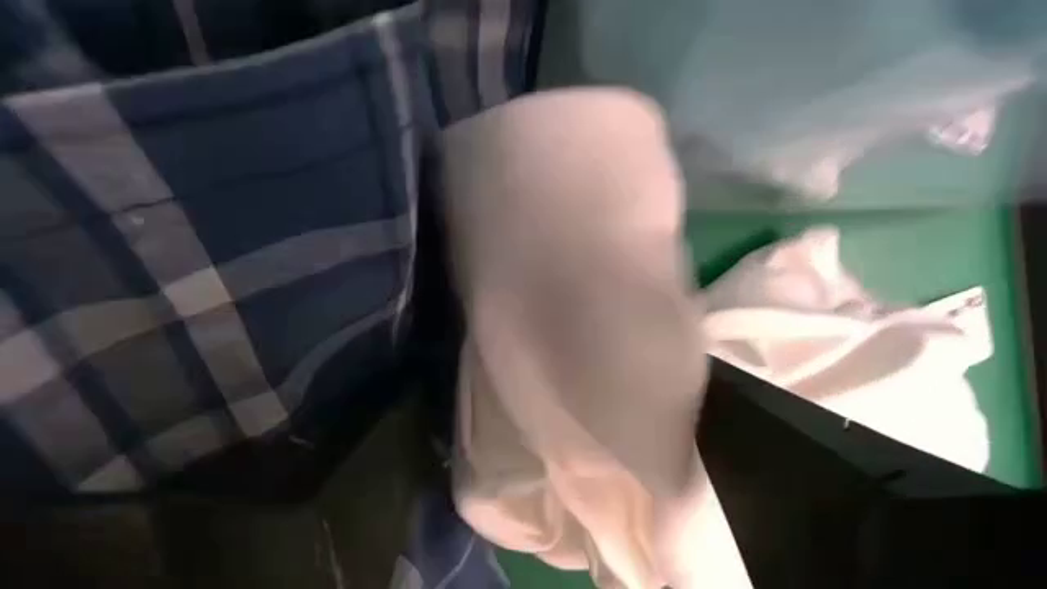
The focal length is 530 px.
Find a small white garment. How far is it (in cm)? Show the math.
Pixel: (579, 473)
Endpoints: (461, 363), (695, 328)
Span in pixels = √((695 − 461)² + (363 − 328)²) = 237 px
Real span ≈ 3.9 cm
Distance from the camera = focal length × real span / span in pixels = 530 × 3.9 / 237 = 8.7 cm
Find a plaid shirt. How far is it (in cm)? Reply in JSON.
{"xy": [208, 179], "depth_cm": 5.8}
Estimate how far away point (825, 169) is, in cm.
20.4
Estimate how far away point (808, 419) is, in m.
0.077
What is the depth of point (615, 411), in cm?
8.8
